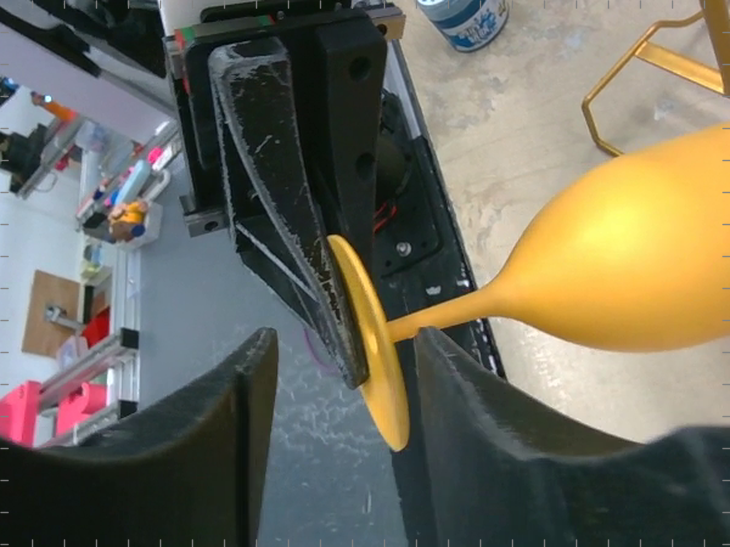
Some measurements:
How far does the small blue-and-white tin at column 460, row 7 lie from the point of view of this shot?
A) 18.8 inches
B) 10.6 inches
A
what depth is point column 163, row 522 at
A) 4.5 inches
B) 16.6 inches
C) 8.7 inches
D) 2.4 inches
D
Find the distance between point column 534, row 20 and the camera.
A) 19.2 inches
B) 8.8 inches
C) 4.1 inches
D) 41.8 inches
A
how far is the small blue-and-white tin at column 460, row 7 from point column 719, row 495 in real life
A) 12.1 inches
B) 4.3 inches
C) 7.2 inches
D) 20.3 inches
D
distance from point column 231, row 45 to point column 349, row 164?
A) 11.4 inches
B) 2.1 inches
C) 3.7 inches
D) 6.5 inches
B
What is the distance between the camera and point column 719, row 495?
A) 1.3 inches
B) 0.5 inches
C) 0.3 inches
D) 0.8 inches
A
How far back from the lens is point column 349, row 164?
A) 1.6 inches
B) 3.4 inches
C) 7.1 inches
C
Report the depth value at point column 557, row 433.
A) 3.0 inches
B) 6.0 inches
A
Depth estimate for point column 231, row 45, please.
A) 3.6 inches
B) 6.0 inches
B
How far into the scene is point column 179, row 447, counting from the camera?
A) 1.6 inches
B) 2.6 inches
B
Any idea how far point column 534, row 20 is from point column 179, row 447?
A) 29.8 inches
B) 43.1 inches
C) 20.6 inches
C
